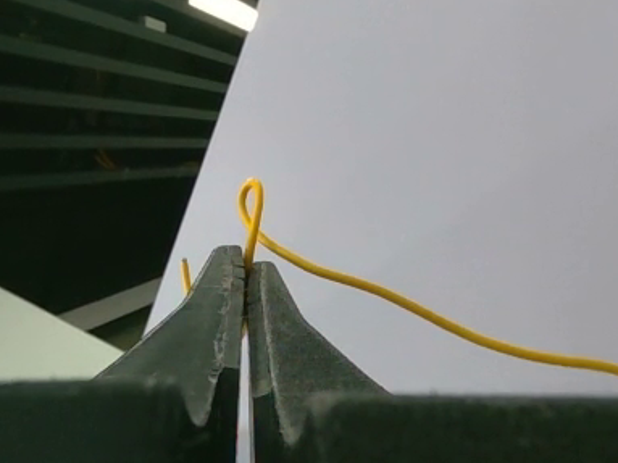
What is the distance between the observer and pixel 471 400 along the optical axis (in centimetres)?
3.6

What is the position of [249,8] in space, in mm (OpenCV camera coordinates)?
(-288, -1055, 3220)

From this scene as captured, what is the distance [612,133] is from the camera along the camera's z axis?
2.188 ft

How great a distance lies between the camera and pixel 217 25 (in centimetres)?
300.9

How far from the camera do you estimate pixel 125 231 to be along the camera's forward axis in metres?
2.98

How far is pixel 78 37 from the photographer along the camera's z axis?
7.217 feet

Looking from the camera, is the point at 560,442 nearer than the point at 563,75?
Yes

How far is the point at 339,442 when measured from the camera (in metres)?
0.04

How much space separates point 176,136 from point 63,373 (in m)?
1.84

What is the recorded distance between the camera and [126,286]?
10.373 feet

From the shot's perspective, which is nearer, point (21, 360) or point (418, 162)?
point (418, 162)

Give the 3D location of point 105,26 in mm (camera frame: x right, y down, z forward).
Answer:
(-697, -699, 2285)

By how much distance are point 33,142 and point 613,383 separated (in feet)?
6.38

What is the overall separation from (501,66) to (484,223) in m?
0.15

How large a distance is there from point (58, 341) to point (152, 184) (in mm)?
1613

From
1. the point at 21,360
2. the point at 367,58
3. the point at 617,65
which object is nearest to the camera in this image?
the point at 617,65

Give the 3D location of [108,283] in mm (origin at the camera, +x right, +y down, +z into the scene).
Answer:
(-878, 223, 3000)

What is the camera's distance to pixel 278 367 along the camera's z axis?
8.7cm

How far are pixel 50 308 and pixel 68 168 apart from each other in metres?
0.57

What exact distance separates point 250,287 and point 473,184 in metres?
0.61

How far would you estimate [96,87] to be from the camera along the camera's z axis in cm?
240.8

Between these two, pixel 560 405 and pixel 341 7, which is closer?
pixel 560 405

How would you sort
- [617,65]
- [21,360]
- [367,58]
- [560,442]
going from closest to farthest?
[560,442] → [617,65] → [367,58] → [21,360]
